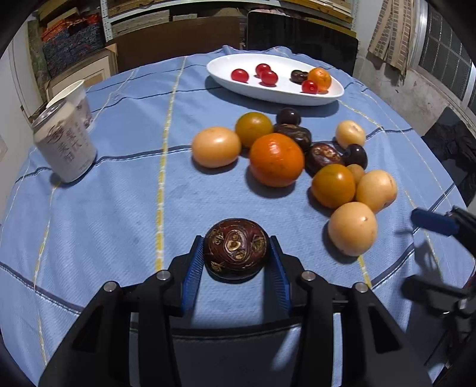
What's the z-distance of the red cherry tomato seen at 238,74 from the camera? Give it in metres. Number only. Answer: 0.257
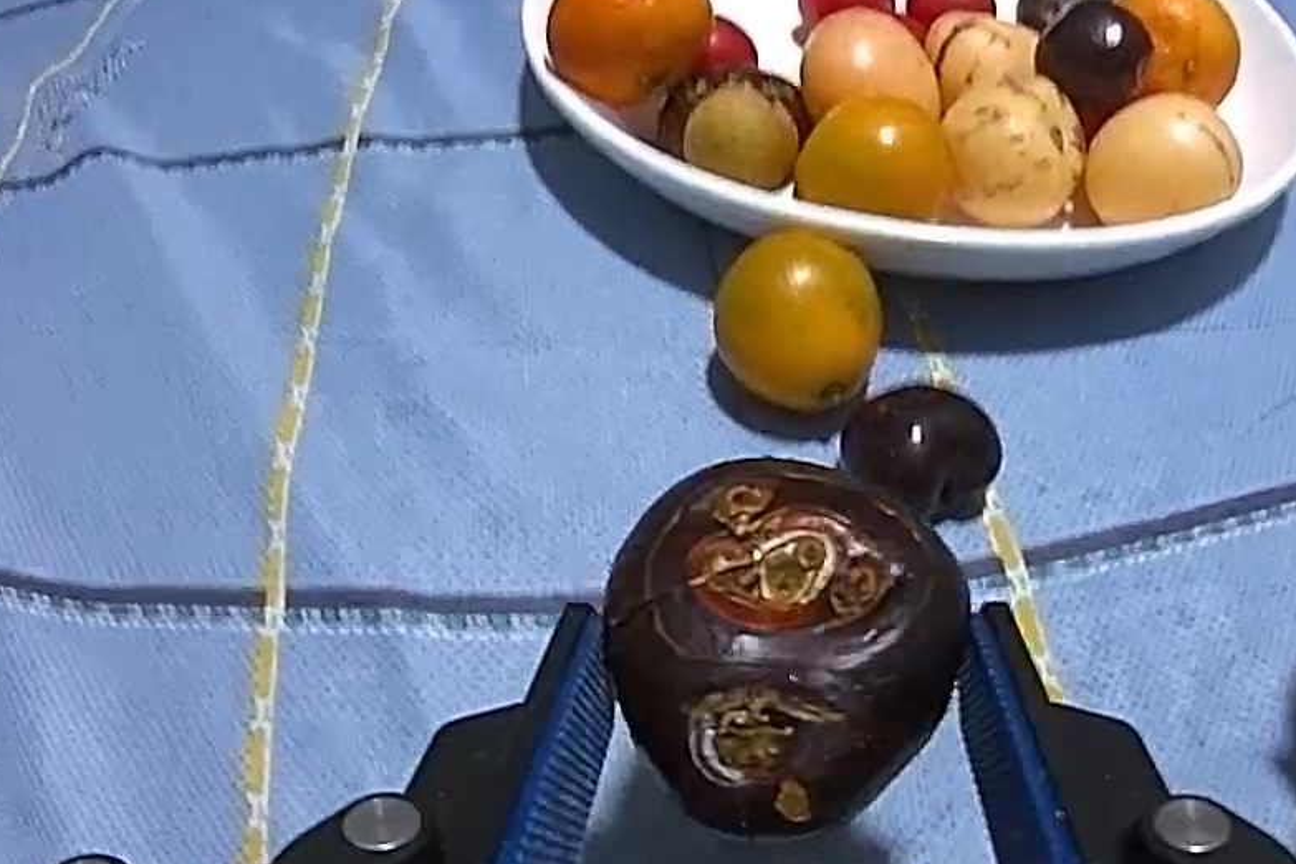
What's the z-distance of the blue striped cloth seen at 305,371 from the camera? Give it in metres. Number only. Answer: 0.237
